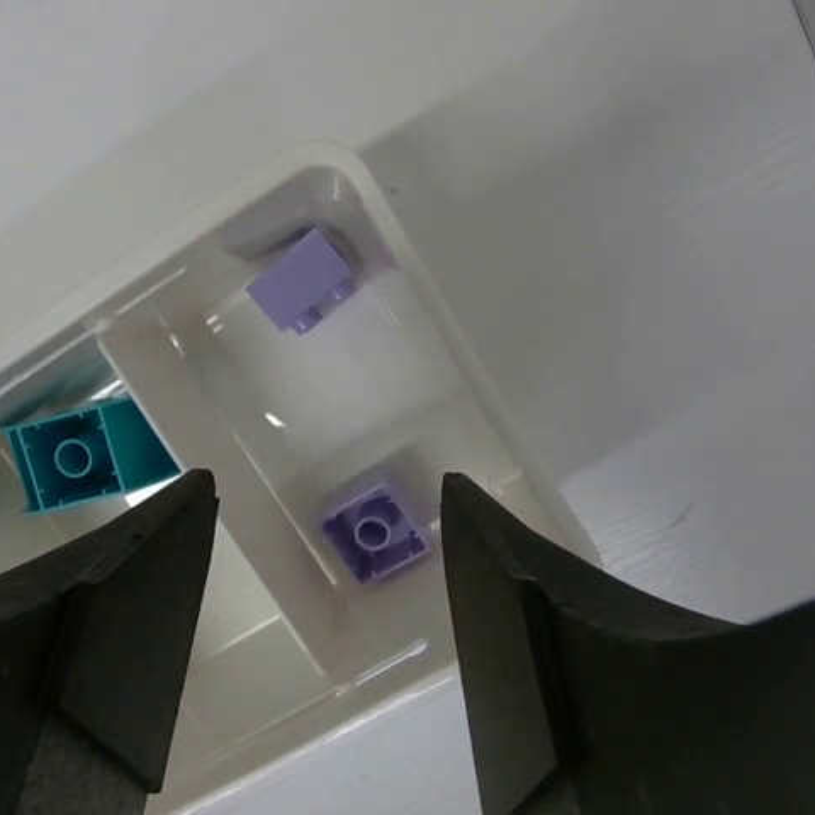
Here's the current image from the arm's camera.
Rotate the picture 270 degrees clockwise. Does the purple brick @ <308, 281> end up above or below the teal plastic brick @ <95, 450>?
Above
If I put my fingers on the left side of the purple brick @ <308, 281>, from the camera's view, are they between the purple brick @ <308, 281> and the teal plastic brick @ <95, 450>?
Yes
